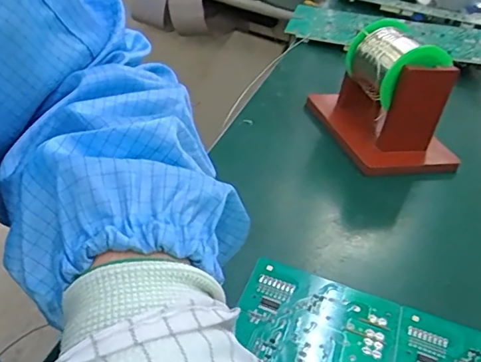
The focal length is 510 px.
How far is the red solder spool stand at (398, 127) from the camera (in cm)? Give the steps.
Endpoints: (306, 101), (447, 101)
Real size ≈ 13.1 cm
Apparent size = 447 - 306 = 141 px
Distance from the camera = focal length × real size / apparent size = 510 × 13.1 / 141 = 47.4 cm
